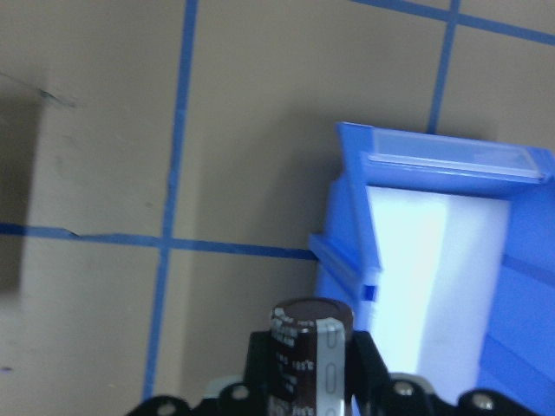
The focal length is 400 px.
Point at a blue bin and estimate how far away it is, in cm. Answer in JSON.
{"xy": [494, 186], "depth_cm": 37.1}
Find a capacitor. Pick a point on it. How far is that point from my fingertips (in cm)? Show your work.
Where the fingertips would meet: at (309, 355), depth ≈ 16.0 cm
Capacitor: at (310, 328), depth ≈ 13.5 cm
Forward = object depth − fingertip depth = 13.5 − 16.0 = -2.5 cm
Right of the fingertips ≈ -0.1 cm
Down from the fingertips ≈ -1.8 cm
Distance = √(forward² + right² + down²) = √((-2.5)² + (-0.1)² + (-1.8)²) = 3.1 cm
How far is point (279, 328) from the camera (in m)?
0.14
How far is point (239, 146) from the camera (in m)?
0.36
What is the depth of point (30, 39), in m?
0.32
